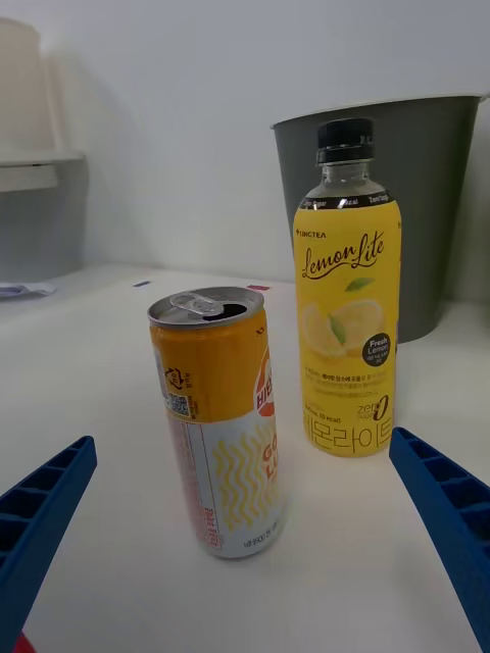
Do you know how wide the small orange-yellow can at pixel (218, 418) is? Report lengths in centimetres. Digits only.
5.0
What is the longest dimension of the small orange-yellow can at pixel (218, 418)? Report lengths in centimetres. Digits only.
13.8
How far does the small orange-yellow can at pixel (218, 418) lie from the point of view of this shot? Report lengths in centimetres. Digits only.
17.1
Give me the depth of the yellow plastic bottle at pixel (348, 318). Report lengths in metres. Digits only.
0.231
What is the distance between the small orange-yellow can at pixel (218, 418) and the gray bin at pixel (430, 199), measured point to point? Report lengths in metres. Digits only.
0.304
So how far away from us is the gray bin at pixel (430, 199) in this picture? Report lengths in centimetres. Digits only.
36.1
